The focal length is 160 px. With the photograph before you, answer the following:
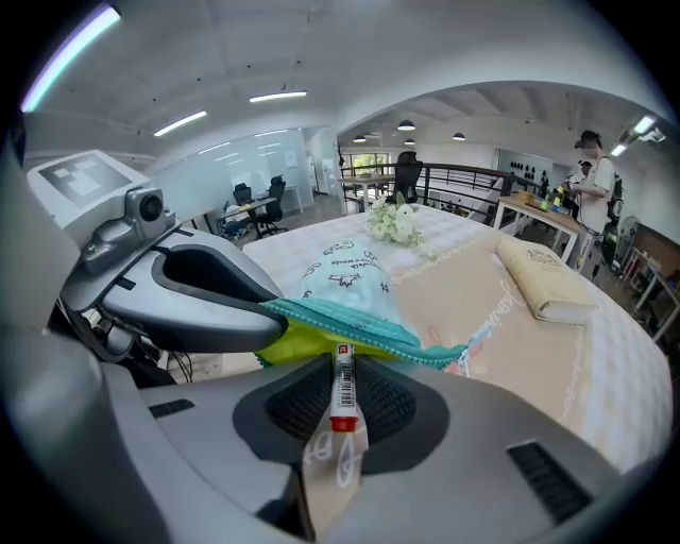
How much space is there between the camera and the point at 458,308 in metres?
0.209

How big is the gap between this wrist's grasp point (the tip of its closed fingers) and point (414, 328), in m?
0.135

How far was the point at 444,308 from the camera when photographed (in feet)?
0.701

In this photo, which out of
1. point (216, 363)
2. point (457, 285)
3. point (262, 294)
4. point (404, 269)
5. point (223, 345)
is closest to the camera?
point (223, 345)

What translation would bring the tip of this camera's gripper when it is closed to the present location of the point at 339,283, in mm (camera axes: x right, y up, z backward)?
(4, 47, -22)

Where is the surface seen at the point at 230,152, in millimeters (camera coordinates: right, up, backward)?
(-3149, 3435, -3244)

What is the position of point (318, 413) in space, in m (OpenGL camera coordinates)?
(-0.016, -0.090, -0.085)

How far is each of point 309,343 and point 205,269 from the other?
0.097 meters

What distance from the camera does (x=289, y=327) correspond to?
9.8cm

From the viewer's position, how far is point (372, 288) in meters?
0.129

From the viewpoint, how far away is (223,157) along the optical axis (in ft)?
10.586

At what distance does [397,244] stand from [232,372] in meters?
0.416

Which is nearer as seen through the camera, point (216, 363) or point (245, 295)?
point (245, 295)

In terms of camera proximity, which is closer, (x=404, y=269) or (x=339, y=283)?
(x=339, y=283)

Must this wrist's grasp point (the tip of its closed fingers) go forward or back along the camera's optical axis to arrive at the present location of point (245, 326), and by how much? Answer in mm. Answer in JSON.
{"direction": "back", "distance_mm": 33}

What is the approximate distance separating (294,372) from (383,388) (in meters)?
0.049

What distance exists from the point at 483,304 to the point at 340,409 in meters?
0.257

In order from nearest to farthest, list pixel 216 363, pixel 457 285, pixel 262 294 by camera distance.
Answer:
pixel 262 294 < pixel 216 363 < pixel 457 285

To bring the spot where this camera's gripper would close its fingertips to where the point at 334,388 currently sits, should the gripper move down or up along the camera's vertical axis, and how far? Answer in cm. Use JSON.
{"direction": "down", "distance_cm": 2.5}

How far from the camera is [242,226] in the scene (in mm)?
3314

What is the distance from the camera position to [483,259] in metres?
0.300

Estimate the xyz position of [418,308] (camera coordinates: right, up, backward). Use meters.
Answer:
(0.110, -0.048, -0.221)

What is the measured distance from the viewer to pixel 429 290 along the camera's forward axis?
9.75 inches

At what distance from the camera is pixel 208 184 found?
3.310 m

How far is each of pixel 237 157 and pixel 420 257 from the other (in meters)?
5.482

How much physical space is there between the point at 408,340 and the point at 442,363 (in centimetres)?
3.1

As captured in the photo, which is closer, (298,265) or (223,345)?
(223,345)
